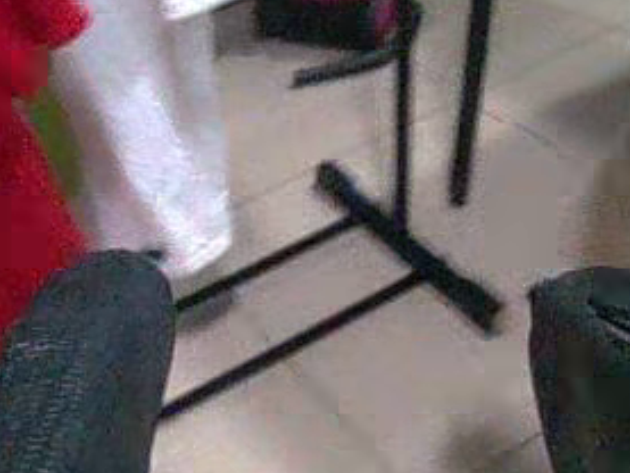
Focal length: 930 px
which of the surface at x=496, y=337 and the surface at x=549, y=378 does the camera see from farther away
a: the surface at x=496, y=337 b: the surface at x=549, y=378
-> a
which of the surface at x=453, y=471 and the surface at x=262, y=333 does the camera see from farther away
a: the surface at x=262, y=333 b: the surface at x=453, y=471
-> a
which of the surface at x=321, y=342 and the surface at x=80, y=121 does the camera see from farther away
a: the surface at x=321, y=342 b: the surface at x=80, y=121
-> a
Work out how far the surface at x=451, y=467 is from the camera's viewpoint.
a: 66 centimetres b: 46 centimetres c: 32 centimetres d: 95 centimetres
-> d
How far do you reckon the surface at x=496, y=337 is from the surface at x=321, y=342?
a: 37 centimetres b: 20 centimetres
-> b
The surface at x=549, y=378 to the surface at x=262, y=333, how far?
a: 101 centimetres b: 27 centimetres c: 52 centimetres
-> a
